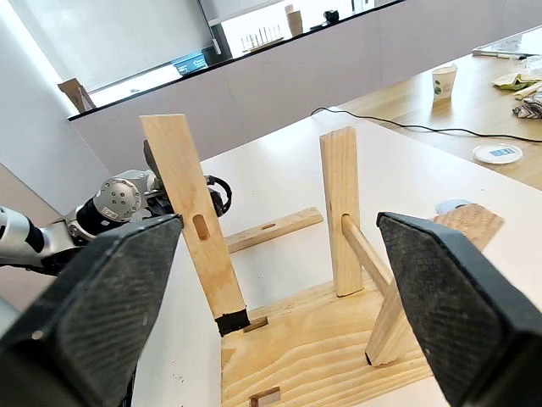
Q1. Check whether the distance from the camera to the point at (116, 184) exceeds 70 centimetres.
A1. no

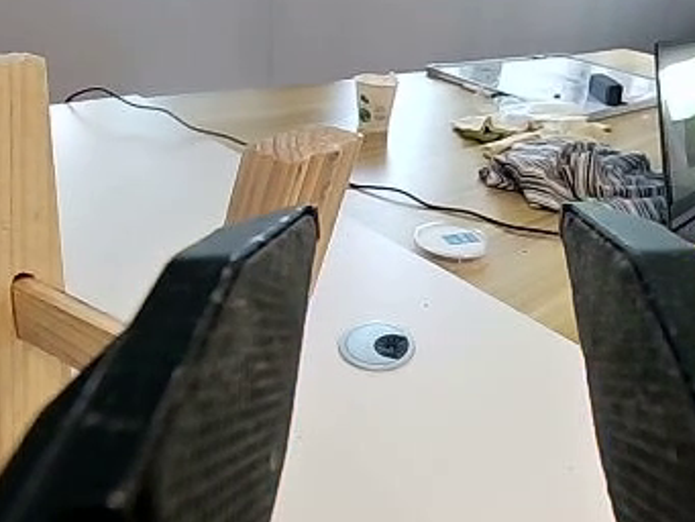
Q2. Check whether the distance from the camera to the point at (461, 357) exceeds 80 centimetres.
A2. no

